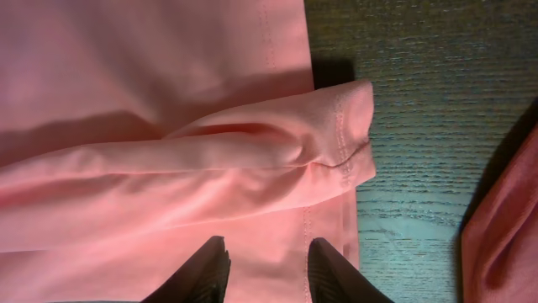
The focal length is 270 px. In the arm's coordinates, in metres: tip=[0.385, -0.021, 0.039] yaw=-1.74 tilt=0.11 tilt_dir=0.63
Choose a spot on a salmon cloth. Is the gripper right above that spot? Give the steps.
Salmon cloth: at (176, 144)
Going straight down, the gripper lands at: (272, 200)
Offset right in the picture ≈ -0.045 m
Offset up in the picture ≈ 0.025 m
Picture right, in the arm's axes = (cos(yaw), sin(yaw)) = (cos(-1.74), sin(-1.74)) = (-0.168, -0.986)
Picture up, in the arm's axes = (-sin(yaw), cos(yaw)) = (0.986, -0.168)
Move = offset right * picture right + offset up * picture up = -0.045 * (-0.168, -0.986) + 0.025 * (0.986, -0.168) = (0.032, 0.040) m
Goal = tip + move = (0.385, -0.021) + (0.032, 0.040) = (0.417, 0.019) m
Distance to move = sqrt(0.032^2 + 0.040^2) = 0.051 m
Lined up (within 0.02 m)? 0.051 >= 0.02, so no
